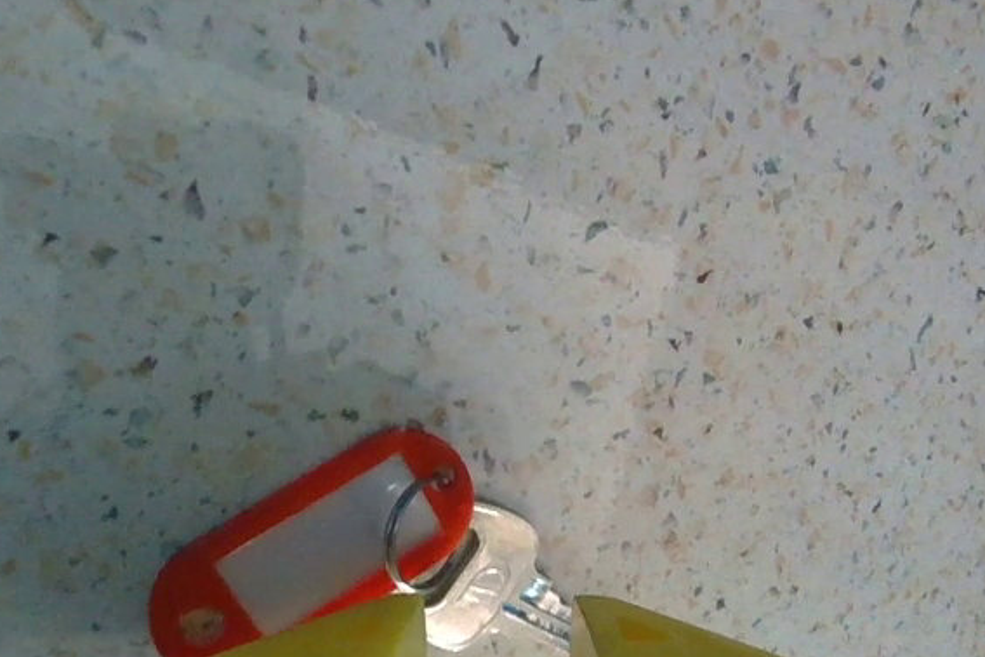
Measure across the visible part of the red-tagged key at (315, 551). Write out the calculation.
True size ≈ 4.9 cm
Edge pixels: (156, 644), (464, 465)
Apparent size = √((464 - 156)² + (644 - 465)²) = 356 px
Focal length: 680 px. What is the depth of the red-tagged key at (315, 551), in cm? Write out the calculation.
Depth = focal length × true size / apparent size = 680 × 4.9 / 356 = 9.4 cm
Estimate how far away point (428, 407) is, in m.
0.102
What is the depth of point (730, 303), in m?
0.121
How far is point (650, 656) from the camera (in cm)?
7.1
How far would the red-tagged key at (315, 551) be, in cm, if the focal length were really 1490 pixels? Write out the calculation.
Depth = focal length × true size / apparent size = 1490 × 4.9 / 356 = 20.5 cm
